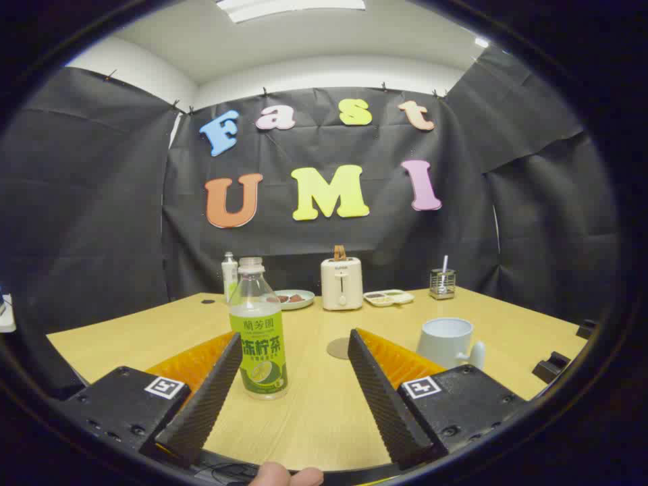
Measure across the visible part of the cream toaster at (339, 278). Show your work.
Real size ≈ 12.0 cm
Edge pixels: (321, 279), (362, 277)
Size in pixels = √((362 - 321)² + (279 - 277)²) = 41 px
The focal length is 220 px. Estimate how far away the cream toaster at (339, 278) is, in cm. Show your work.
Depth = focal length × real size / size in pixels = 220 × 12.0 / 41 = 64.4 cm
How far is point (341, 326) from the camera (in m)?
0.475
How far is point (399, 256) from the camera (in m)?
0.843
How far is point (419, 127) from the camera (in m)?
0.823
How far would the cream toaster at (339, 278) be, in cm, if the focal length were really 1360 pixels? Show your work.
Depth = focal length × real size / size in pixels = 1360 × 12.0 / 41 = 398.0 cm
